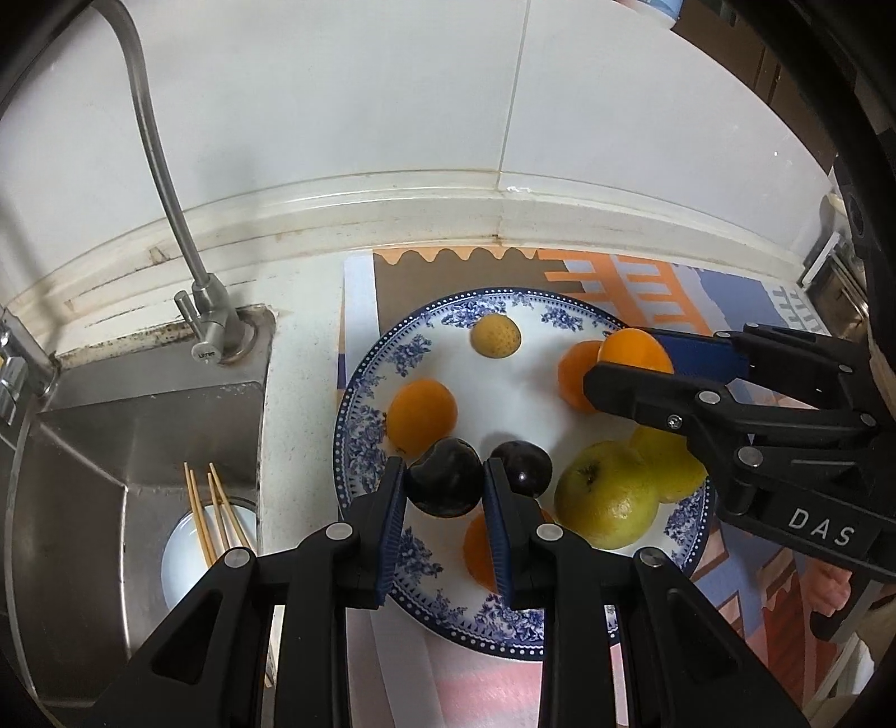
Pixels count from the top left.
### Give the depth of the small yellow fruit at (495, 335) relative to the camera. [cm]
It's about 19.0 centimetres away.

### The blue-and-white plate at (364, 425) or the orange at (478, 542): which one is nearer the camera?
Closer: the orange

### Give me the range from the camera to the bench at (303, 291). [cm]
The camera is 23.2 centimetres from the bench at (303, 291).

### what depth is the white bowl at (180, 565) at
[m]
0.219 metres from the camera.

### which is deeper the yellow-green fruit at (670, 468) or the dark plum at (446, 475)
It's the yellow-green fruit.

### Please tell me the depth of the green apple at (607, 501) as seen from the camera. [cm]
Its depth is about 11.6 centimetres.

